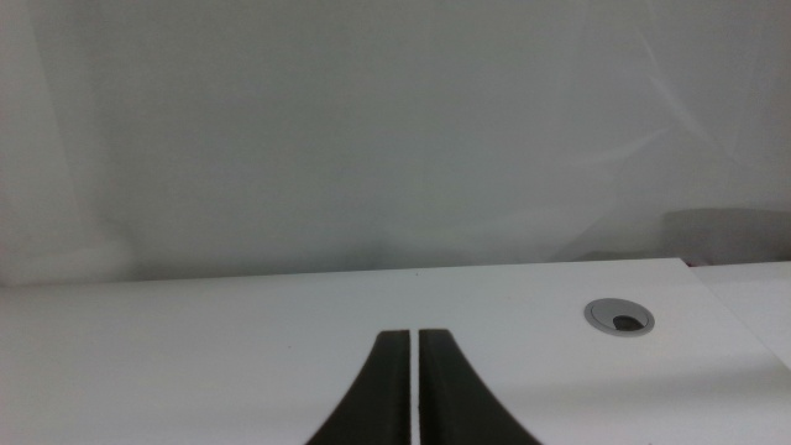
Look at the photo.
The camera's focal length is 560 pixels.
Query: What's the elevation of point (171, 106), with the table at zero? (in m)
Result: 0.177 metres
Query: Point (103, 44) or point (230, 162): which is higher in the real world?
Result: Point (103, 44)
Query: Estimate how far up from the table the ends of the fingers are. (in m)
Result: 0.203 metres
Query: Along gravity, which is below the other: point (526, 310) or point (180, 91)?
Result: Point (526, 310)
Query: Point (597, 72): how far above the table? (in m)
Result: 0.188 metres
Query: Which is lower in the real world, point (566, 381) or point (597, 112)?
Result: Point (566, 381)
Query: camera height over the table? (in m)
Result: 0.281 metres
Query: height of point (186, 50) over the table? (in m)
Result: 0.226 metres
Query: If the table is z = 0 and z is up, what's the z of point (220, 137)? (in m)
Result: 0.145 metres
